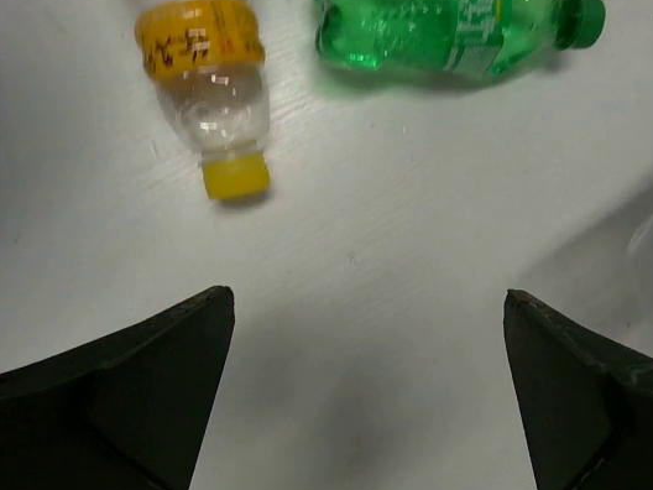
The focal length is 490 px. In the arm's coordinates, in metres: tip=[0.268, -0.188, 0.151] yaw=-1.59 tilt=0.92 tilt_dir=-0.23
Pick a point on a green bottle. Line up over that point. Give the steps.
Green bottle: pixel (449, 10)
Going straight down, the gripper lands at: (314, 273)
Gap right in the image ≈ 0.057 m
Gap up in the image ≈ 0.131 m
Image right, in the arm's axes = (cos(yaw), sin(yaw)) = (cos(-1.59), sin(-1.59)) = (-0.019, -1.000)
Image up, in the arm's axes = (-sin(yaw), cos(yaw)) = (1.000, -0.019)
Move = gap right · image right + gap up · image up = 0.057 · (-0.019, -1.000) + 0.131 · (1.000, -0.019) = (0.130, -0.059) m
Target = tip + move = (0.268, -0.188) + (0.130, -0.059) = (0.398, -0.247) m
Distance to move = √(0.130² + (-0.059)²) = 0.143 m
Lined up before the move (within 0.02 m)? 0.143 ≥ 0.02, so no
